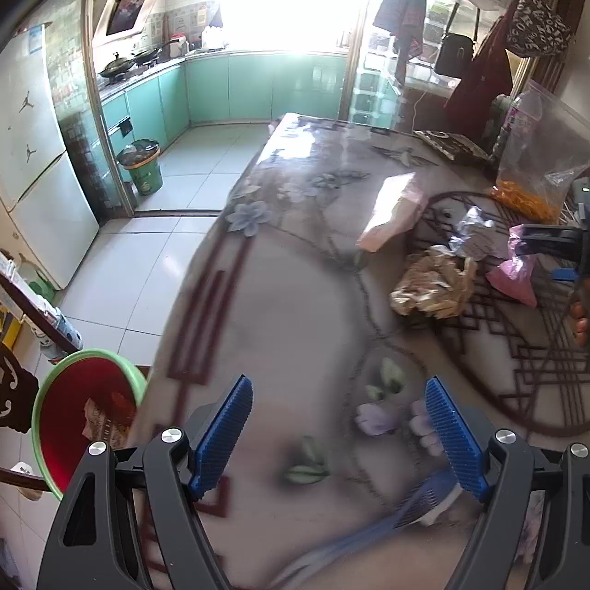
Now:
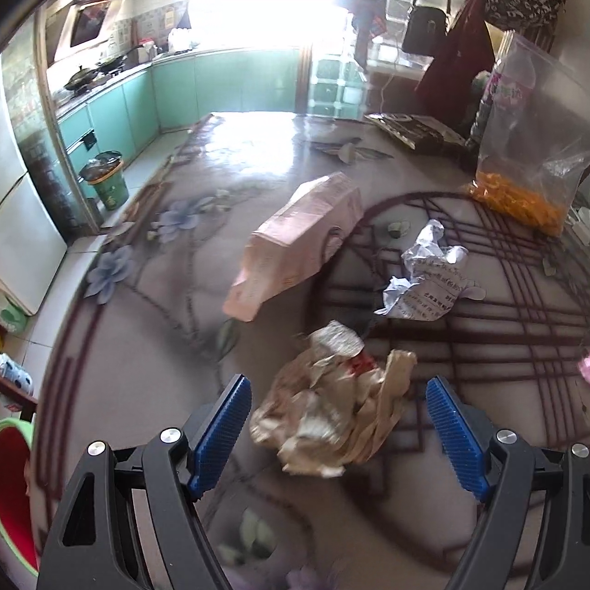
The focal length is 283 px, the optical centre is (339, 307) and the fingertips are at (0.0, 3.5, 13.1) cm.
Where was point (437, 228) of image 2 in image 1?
[478, 210]
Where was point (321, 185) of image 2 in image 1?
[413, 178]
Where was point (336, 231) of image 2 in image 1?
[420, 207]
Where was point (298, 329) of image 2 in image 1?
[404, 257]
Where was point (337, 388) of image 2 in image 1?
[448, 268]
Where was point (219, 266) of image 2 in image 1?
[344, 221]
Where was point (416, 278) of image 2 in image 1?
[468, 234]
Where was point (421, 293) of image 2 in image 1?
[471, 243]
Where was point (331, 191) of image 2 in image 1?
[419, 183]
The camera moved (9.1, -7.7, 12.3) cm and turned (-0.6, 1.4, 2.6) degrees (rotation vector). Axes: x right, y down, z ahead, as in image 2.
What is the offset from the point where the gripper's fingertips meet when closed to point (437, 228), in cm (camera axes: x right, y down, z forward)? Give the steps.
Match in image 1: (478, 210)
Lens distortion: too large to triangulate
Depth: about 19.9 cm
Right of the camera: about 7.4 cm
Down from the camera: about -5.9 cm
From the fingertips = (right, down, depth) - fingertips = (7.4, -5.9, 19.9) - (0.0, 3.5, 13.1) = (7.4, -9.4, 6.8) cm
Would closing now pinch that exact spot? no
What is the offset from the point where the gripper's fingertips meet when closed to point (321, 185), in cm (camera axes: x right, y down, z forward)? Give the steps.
Match in image 1: (413, 178)
Lens distortion: too large to triangulate
Depth: about 20.5 cm
Right of the camera: about -1.4 cm
Down from the camera: about -9.5 cm
From the fingertips = (right, down, depth) - fingertips = (-1.4, -9.5, 20.5) - (0.0, 3.5, 13.1) = (-1.4, -13.0, 7.4) cm
Would closing now pinch that exact spot? no
